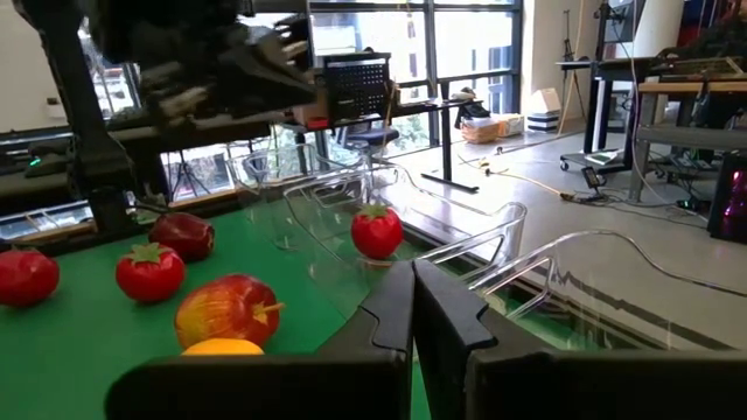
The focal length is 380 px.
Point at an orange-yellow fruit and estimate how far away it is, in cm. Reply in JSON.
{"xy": [216, 345], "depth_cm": 27.7}
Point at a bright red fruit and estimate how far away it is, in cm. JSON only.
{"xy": [29, 272], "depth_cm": 45.6}
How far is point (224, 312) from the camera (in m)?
0.31
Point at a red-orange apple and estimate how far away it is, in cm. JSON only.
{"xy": [229, 309], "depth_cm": 31.2}
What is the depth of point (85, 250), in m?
0.63
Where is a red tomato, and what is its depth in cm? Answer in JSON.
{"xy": [152, 267], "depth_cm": 42.9}
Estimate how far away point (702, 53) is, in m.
2.71
